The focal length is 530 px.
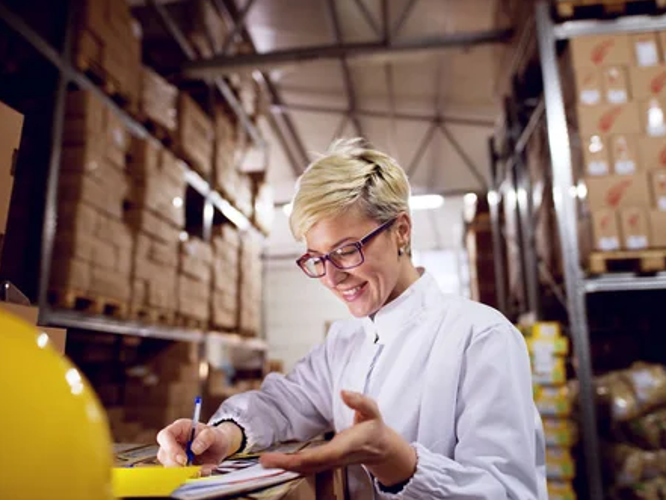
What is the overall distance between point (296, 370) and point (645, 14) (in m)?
3.66

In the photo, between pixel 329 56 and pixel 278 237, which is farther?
pixel 278 237

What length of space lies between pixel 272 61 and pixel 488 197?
349 cm

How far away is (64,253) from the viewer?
3489mm

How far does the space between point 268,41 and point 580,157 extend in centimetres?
590

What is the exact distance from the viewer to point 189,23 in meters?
5.95

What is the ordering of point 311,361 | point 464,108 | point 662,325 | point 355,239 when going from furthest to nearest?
point 464,108 > point 662,325 > point 311,361 > point 355,239

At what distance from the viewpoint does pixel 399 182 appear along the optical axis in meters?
1.67

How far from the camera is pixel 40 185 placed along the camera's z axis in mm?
3502

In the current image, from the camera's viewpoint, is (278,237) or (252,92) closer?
(252,92)

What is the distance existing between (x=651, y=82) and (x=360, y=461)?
374 centimetres

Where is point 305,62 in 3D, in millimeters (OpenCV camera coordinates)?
(-310, -2127, 6067)

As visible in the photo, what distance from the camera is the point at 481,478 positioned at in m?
1.12

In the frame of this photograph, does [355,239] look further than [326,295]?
No

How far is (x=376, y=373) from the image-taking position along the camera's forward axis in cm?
162

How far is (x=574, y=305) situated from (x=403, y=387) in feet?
7.66

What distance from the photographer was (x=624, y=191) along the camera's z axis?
3.46 m

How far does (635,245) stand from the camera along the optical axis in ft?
11.2

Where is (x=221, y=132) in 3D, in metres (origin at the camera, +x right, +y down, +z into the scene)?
(-1.35, -1.42, 6.40)

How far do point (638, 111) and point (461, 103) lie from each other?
5.99 meters

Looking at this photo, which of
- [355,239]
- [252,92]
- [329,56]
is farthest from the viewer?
[252,92]

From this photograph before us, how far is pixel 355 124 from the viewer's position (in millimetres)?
10158

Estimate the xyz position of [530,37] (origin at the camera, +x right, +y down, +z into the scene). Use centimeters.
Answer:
(166, -179, 450)
